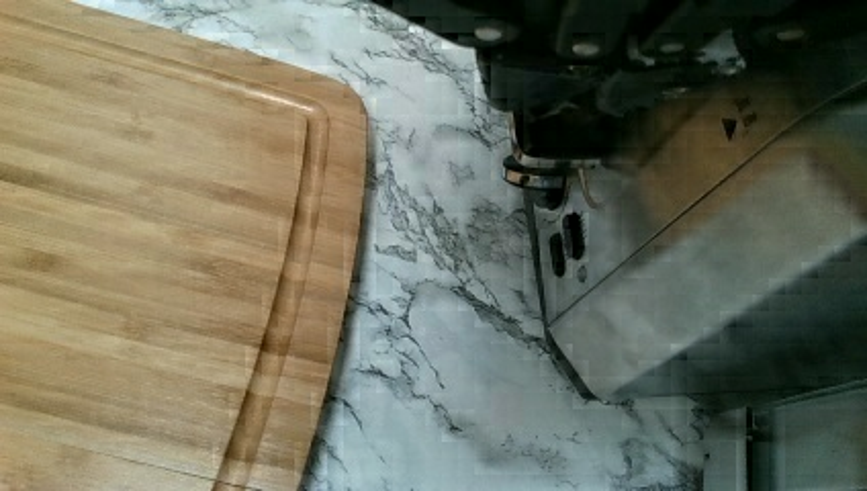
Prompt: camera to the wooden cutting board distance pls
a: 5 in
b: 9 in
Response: b

